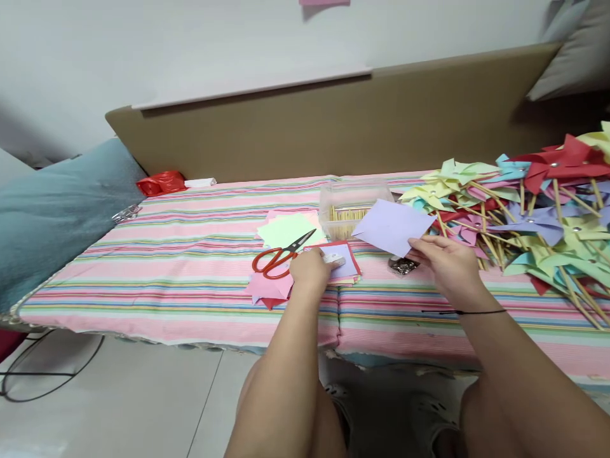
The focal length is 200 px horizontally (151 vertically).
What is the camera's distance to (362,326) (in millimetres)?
352

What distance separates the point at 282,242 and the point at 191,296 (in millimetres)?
254

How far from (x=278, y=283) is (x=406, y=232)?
0.28m

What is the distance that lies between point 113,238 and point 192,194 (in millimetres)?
334

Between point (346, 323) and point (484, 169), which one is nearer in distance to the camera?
point (346, 323)

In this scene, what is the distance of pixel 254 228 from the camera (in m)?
0.58

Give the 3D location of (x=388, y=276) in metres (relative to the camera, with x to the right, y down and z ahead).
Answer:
(0.170, 0.127, 0.420)

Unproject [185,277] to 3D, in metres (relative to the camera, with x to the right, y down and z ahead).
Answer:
(-0.286, 0.154, 0.471)

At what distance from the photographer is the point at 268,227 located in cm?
57.1

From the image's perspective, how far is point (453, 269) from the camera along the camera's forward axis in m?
0.26

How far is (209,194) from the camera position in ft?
2.63

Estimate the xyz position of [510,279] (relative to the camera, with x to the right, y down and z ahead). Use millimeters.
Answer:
(385, 125, 396)

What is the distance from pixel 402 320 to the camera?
0.35 meters

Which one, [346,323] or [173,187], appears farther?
[173,187]

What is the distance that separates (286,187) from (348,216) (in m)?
0.30

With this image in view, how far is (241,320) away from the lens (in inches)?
15.26

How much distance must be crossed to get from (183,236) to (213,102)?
1.947ft

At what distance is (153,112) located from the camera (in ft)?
2.24

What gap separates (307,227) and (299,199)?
6.89 inches

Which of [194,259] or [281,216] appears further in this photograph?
[281,216]

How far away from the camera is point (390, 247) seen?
326 mm

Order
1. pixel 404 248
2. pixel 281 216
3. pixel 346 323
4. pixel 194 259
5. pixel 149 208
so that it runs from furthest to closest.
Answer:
pixel 149 208 → pixel 281 216 → pixel 194 259 → pixel 346 323 → pixel 404 248

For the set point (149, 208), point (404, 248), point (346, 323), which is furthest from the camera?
point (149, 208)
